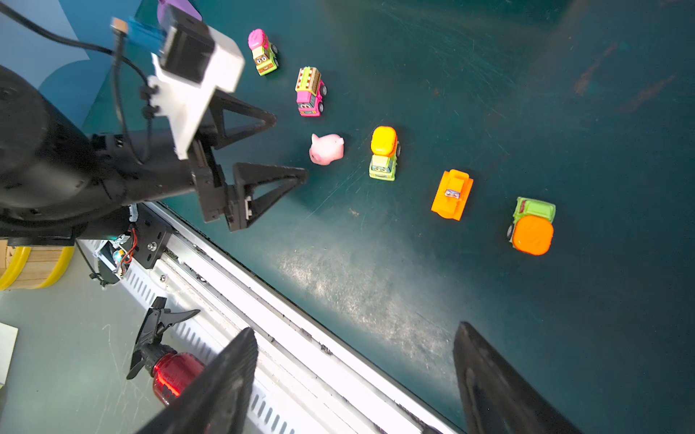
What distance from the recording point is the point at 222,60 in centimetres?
16.8

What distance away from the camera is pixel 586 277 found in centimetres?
21.6

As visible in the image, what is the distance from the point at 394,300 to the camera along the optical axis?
10.35 inches

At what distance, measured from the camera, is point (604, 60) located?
237mm

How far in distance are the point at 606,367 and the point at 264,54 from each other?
0.484m

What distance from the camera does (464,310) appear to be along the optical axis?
24.1 centimetres

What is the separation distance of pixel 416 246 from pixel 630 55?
0.264 metres

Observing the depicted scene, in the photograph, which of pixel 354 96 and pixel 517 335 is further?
pixel 354 96

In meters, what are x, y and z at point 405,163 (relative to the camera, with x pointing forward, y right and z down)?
(0.283, 0.065, -0.038)

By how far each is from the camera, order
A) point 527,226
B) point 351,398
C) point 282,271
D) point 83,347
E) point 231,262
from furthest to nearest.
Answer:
point 83,347
point 231,262
point 282,271
point 351,398
point 527,226

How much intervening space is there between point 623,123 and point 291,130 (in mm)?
354

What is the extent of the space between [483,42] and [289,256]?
32.9 cm

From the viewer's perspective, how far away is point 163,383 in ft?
0.923

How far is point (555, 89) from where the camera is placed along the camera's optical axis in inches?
9.70

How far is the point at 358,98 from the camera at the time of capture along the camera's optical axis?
31.6 cm

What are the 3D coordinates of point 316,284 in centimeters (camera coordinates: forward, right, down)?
(29.3, -4.0, 9.7)

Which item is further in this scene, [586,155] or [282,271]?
[282,271]

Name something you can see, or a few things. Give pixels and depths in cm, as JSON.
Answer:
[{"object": "orange drum", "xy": [532, 225], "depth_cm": 20.4}]
